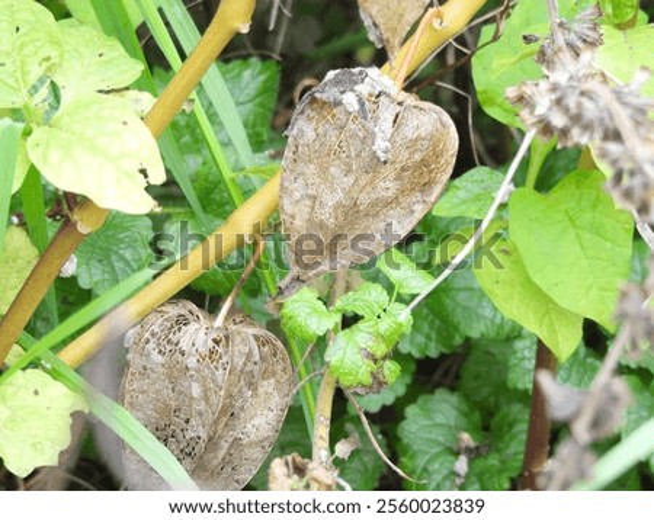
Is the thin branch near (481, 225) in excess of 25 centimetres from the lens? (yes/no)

Yes.

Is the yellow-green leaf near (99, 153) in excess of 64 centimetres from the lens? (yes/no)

No.

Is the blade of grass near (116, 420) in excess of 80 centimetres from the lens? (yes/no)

No.

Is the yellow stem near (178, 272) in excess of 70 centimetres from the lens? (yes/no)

No.

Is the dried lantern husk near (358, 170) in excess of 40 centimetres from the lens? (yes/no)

No.

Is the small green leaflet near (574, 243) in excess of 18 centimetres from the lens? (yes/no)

Yes.

